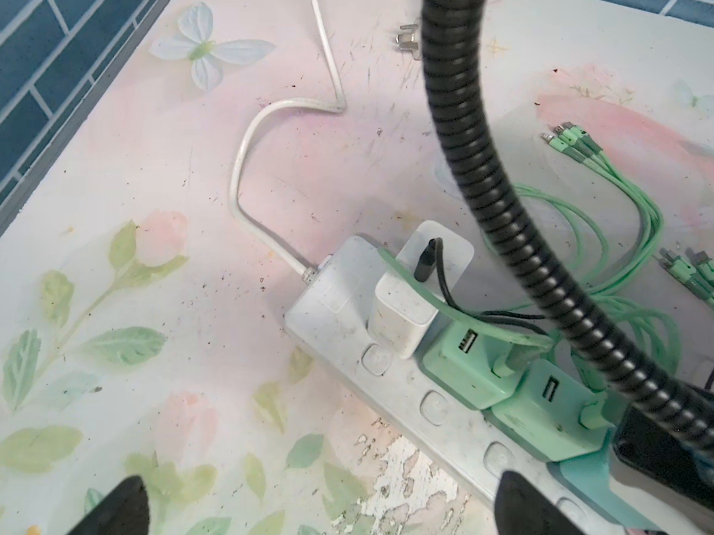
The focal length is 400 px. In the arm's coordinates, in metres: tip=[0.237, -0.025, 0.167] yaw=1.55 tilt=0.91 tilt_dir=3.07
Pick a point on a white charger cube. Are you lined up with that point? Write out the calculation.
White charger cube: pixel (402, 315)
Going straight down, the gripper lands at: (296, 476)
Gap right in the image ≈ 0.050 m
Gap up in the image ≈ 0.067 m
Image right, in the arm's axes = (cos(yaw), sin(yaw)) = (cos(1.55), sin(1.55)) = (0.021, 1.000)
Image up, in the arm's axes = (-sin(yaw), cos(yaw)) = (-1.000, 0.021)
Move = gap right × image right + gap up × image up = 0.050 × (0.021, 1.000) + 0.067 × (-1.000, 0.021) = (-0.066, 0.051) m
Target = tip + move = (0.237, -0.025) + (-0.066, 0.051) = (0.171, 0.026) m
Distance to move = √((-0.066)² + 0.051²) = 0.083 m
Lined up (within 0.02 m)? 0.083 ≥ 0.02, so no
